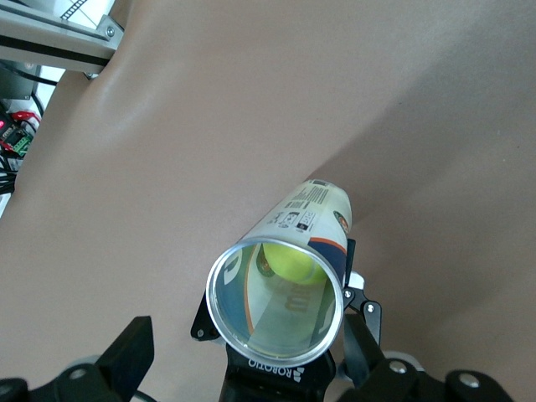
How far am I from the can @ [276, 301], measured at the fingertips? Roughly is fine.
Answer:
Approx. 4 cm.
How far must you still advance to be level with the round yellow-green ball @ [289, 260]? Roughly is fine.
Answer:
Approx. 5 cm.
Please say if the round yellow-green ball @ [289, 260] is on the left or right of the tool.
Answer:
Right.
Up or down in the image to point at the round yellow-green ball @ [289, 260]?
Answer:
Up.
